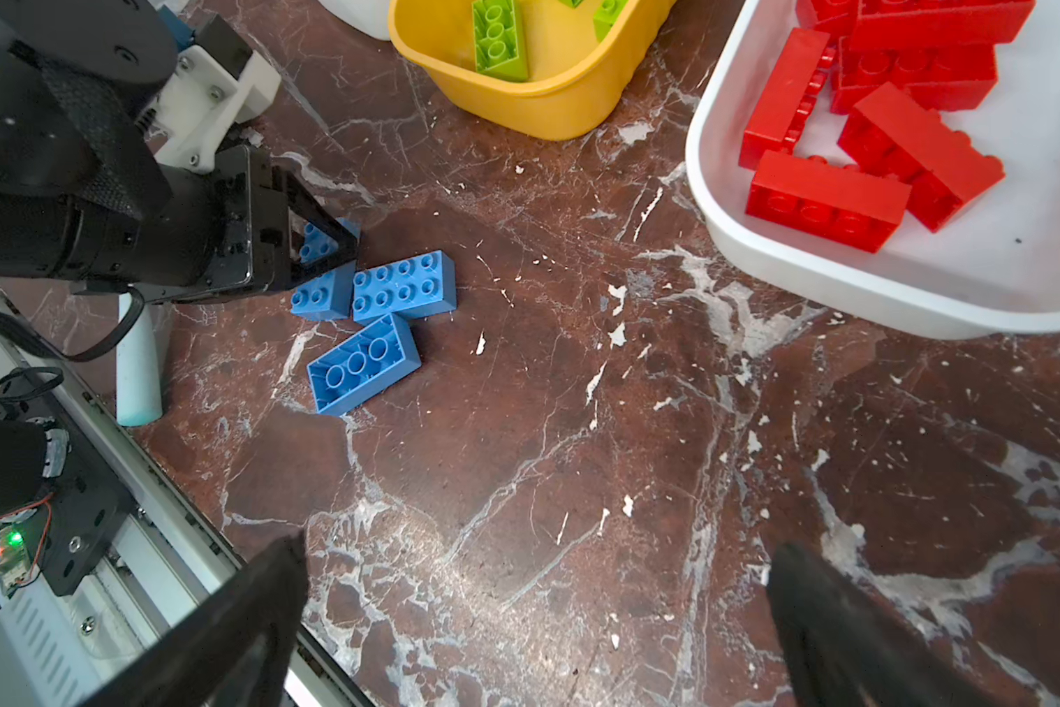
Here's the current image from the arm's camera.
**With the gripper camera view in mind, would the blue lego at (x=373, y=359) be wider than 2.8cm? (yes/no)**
Yes.

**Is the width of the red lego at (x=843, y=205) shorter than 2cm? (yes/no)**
No.

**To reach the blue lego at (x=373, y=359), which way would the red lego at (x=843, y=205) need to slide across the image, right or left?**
Left.

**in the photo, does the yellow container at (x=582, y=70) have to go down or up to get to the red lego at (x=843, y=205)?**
Down.

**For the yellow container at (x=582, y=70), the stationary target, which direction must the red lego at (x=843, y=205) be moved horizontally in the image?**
Left.

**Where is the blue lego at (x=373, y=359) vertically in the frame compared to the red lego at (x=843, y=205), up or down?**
Down.

